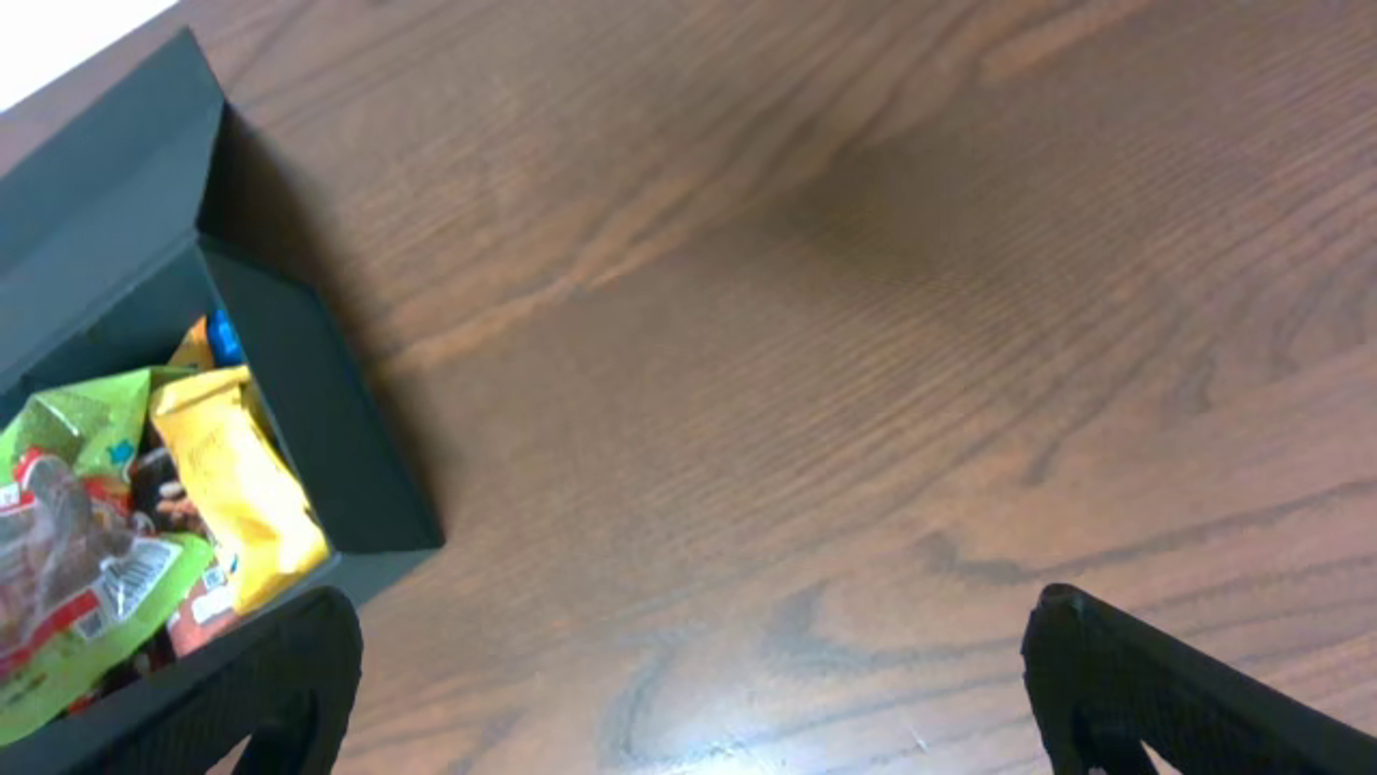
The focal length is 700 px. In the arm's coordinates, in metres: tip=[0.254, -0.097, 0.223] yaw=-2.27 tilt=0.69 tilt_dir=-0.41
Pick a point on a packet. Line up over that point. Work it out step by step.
Packet: at (97, 580)
Going straight down, the gripper lands at: (804, 574)
Error right in the picture ≈ -0.301 m
Error up in the picture ≈ -0.004 m
Picture right, in the arm's axes = (cos(yaw), sin(yaw)) = (cos(-2.27), sin(-2.27)) = (-0.644, -0.765)
Picture up, in the arm's axes = (-sin(yaw), cos(yaw)) = (0.765, -0.644)
Move = error right × picture right + error up × picture up = -0.301 × (-0.644, -0.765) + (-0.004) × (0.765, -0.644) = (0.191, 0.233) m
New position = tip + move = (0.254, -0.097) + (0.191, 0.233) = (0.445, 0.136) m
Length of the move = √(0.191² + 0.233²) = 0.301 m
Lined up to begin with (within 0.02 m)? 0.301 ≥ 0.02, so no
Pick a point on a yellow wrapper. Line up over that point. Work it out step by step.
Yellow wrapper: at (242, 485)
Going straight down, the gripper lands at: (804, 574)
Error right in the picture ≈ -0.240 m
Error up in the picture ≈ 0.037 m
Picture right, in the arm's axes = (cos(yaw), sin(yaw)) = (cos(-2.27), sin(-2.27)) = (-0.644, -0.765)
Picture up, in the arm's axes = (-sin(yaw), cos(yaw)) = (0.765, -0.644)
Move = error right × picture right + error up × picture up = -0.240 × (-0.644, -0.765) + 0.037 × (0.765, -0.644) = (0.183, 0.160) m
New position = tip + move = (0.254, -0.097) + (0.183, 0.160) = (0.437, 0.063) m
Length of the move = √(0.183² + 0.160²) = 0.243 m
Lined up to begin with (within 0.02 m)? 0.243 ≥ 0.02, so no
